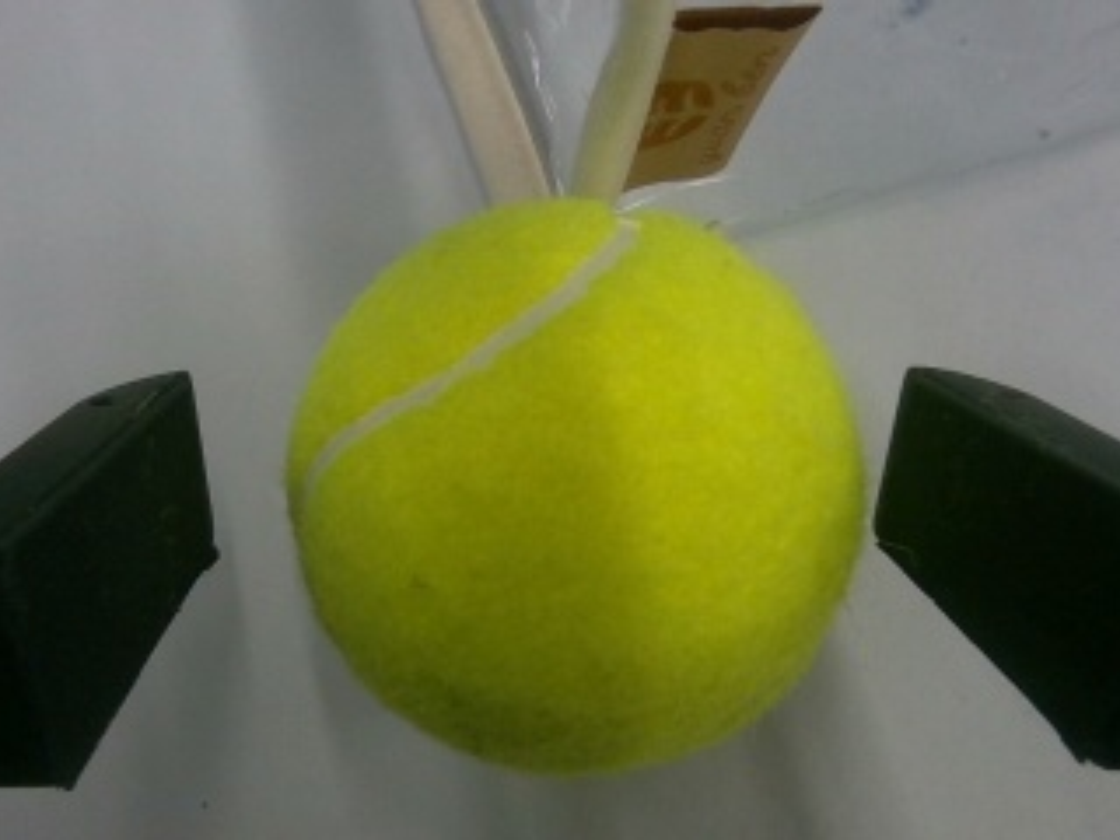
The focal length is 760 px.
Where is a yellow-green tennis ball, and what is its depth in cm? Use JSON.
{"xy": [579, 491], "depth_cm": 6.4}
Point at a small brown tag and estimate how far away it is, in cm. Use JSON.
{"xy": [712, 78], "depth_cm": 8.7}
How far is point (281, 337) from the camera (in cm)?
13.3
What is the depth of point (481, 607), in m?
0.066
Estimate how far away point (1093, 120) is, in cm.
13.5
